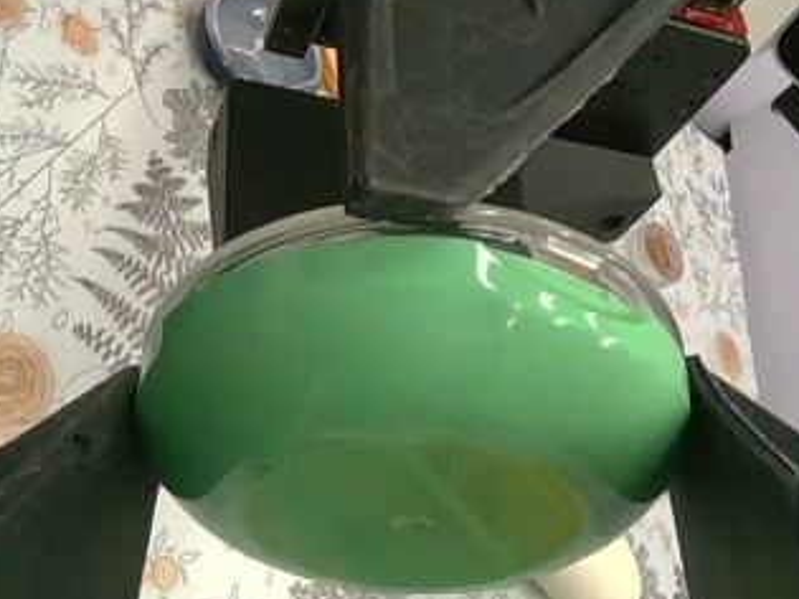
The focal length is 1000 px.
Query: 30 millimetres wide hole, the green dish at pixel x=384, y=404 pass or not
Write 1 for yes and 0 for no.
Result: 0
